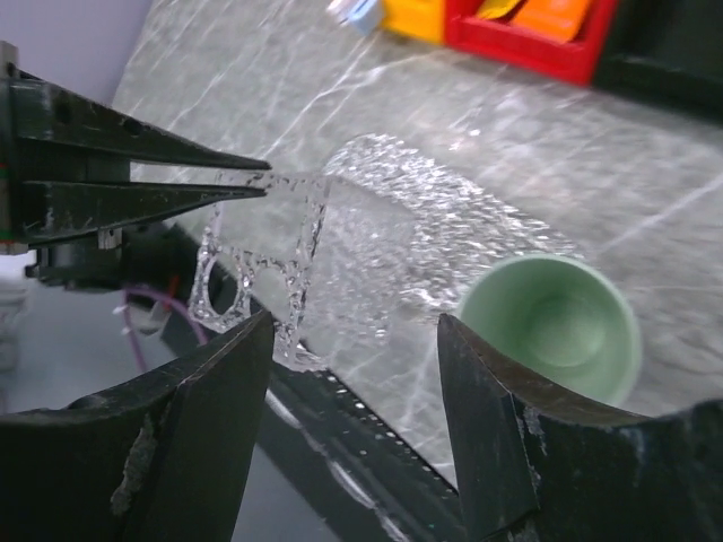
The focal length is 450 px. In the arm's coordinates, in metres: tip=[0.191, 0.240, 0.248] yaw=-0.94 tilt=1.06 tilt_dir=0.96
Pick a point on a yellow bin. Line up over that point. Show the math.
Yellow bin: pixel (418, 19)
Spot straight below the gripper: (514, 315)
Gap right in the picture ≈ -0.060 m
Gap up in the picture ≈ 0.244 m
Picture right, in the arm's axes = (cos(yaw), sin(yaw)) = (cos(-0.94), sin(-0.94)) = (0.590, -0.808)
Picture up, in the arm's axes = (-sin(yaw), cos(yaw)) = (0.808, 0.590)
Move = gap right × picture right + gap up × picture up = -0.060 × (0.590, -0.808) + 0.244 × (0.808, 0.590) = (0.162, 0.192) m
Target = tip + move = (0.191, 0.240) + (0.162, 0.192) = (0.353, 0.432) m
Distance to move = √(0.162² + 0.192²) = 0.251 m
Lined up to begin with (within 0.02 m)? 0.251 ≥ 0.02, so no
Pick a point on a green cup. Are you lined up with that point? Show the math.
Green cup: pixel (546, 309)
Spot straight below the gripper: (514, 315)
Gap right in the picture ≈ 0.025 m
Gap up in the picture ≈ 0.005 m
Picture right, in the arm's axes = (cos(yaw), sin(yaw)) = (cos(-0.94), sin(-0.94)) = (0.590, -0.808)
Picture up, in the arm's axes = (-sin(yaw), cos(yaw)) = (0.808, 0.590)
Move = gap right × picture right + gap up × picture up = 0.025 × (0.590, -0.808) + 0.005 × (0.808, 0.590) = (0.019, -0.017) m
Target = tip + move = (0.191, 0.240) + (0.019, -0.017) = (0.210, 0.223) m
Distance to move = √(0.019² + (-0.017)²) = 0.025 m
Lined up (within 0.02 m)? 0.025 ≥ 0.02, so no
